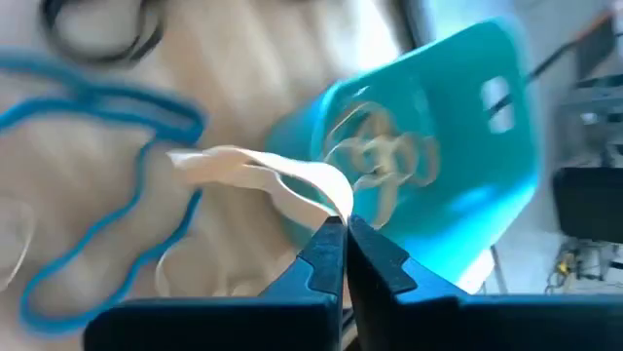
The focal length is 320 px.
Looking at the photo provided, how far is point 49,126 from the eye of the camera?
0.652ft

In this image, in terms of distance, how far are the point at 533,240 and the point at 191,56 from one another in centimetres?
323.1

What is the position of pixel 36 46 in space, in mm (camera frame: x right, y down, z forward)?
(-174, -80, 194)

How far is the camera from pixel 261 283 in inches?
11.22

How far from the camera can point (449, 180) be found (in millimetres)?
397

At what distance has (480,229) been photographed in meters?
0.307

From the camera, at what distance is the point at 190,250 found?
250mm

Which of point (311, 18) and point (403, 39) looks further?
point (403, 39)

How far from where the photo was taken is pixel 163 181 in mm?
238

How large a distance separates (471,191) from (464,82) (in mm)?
125

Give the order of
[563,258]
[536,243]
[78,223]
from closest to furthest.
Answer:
[78,223] → [536,243] → [563,258]

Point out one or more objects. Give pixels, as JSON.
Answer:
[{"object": "tan band", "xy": [248, 168]}]

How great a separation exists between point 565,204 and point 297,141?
3.521 metres

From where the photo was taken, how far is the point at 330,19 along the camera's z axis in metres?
0.321

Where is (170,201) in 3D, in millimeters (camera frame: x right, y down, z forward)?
(-112, 20, 242)

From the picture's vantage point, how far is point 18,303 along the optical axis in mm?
193

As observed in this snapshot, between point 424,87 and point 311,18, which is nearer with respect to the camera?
point 311,18

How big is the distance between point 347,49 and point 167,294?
11.19 inches
